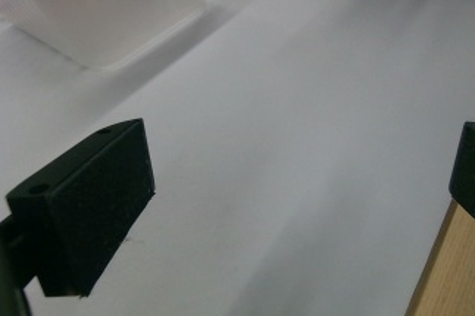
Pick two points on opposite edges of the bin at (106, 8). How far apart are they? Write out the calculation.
Actual span ≈ 17.3 cm
Opposite edges: (2, 16), (197, 16)
Span in the image = 197 − 2 = 195 px
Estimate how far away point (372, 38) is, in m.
0.26
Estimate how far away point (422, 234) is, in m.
0.15
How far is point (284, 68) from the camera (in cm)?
24.1
